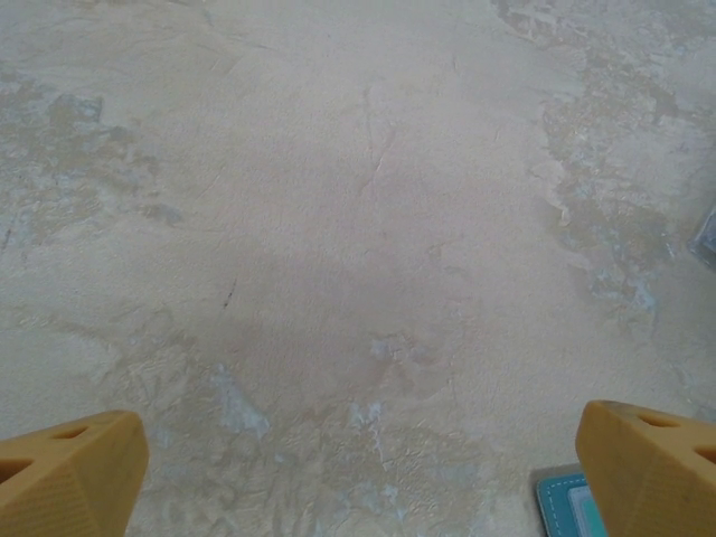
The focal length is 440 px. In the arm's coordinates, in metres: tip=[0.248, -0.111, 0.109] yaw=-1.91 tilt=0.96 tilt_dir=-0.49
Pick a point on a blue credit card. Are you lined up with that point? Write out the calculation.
Blue credit card: at (571, 514)
Spot straight below the gripper: (305, 458)
Offset right in the image: about 0.115 m
Offset up in the image: about -0.020 m
Image right, in the arm's axes = (cos(yaw), sin(yaw)) = (cos(-1.91), sin(-1.91)) = (-0.333, -0.943)
Image up, in the arm's axes = (-sin(yaw), cos(yaw)) = (0.943, -0.333)
Move = offset right * image right + offset up * image up = 0.115 * (-0.333, -0.943) + (-0.020) * (0.943, -0.333) = (-0.057, -0.102) m
Goal = tip + move = (0.248, -0.111) + (-0.057, -0.102) = (0.191, -0.213) m
Length of the move = sqrt((-0.057)^2 + (-0.102)^2) = 0.117 m
Lined up (within 0.02 m)? 0.117 >= 0.02, so no
